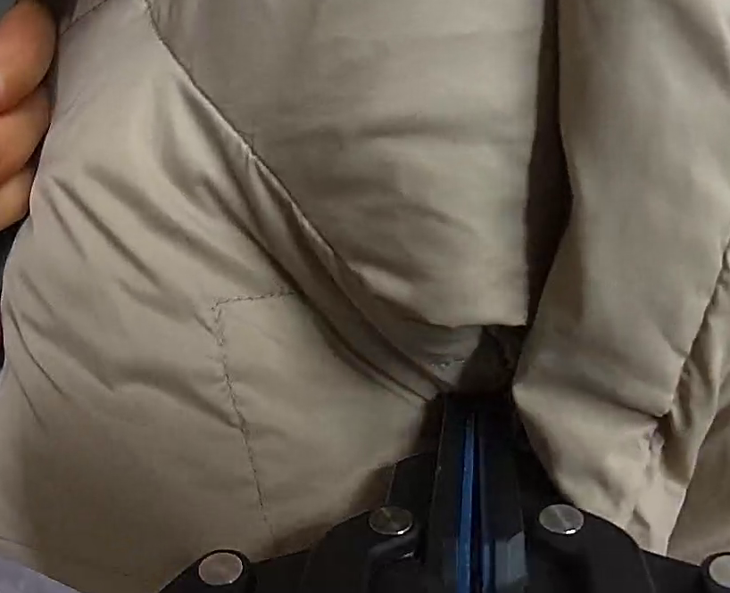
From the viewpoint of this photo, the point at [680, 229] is 7 centimeters away.
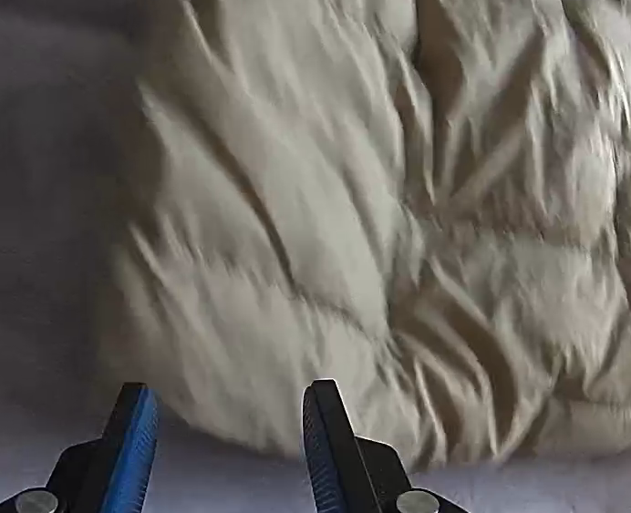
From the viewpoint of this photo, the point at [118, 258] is 15 centimeters away.
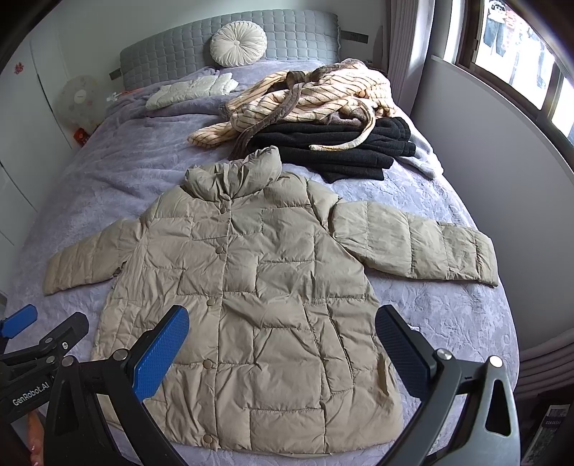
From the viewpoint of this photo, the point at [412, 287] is 34 centimeters away.
